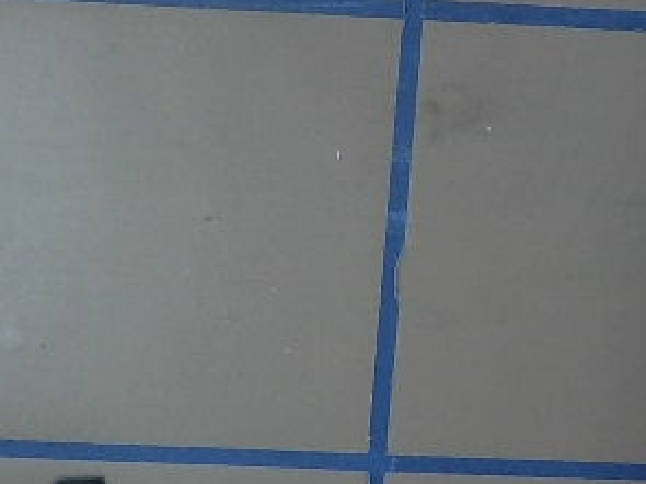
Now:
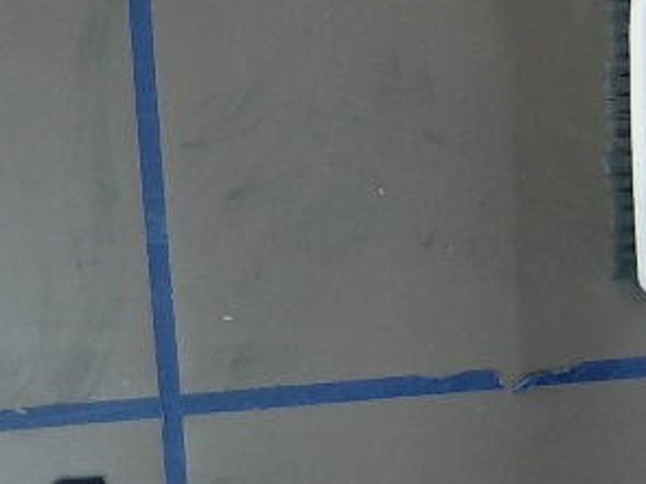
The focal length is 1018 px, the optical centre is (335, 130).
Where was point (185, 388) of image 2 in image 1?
out of view
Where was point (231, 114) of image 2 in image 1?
out of view
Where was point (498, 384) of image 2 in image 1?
out of view
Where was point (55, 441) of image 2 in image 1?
[298, 28]
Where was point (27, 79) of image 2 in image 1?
out of view
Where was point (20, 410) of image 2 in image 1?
out of view
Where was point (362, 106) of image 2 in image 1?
out of view
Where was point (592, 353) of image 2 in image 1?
out of view
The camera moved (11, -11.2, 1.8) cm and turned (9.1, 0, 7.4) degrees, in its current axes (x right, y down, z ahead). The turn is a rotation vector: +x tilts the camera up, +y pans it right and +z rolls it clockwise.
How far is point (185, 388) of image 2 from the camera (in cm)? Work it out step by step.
In image 1: out of view, so can't triangulate
Depth: about 47.0 cm
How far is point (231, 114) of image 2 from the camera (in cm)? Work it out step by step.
In image 1: out of view, so can't triangulate
Depth: about 46.3 cm
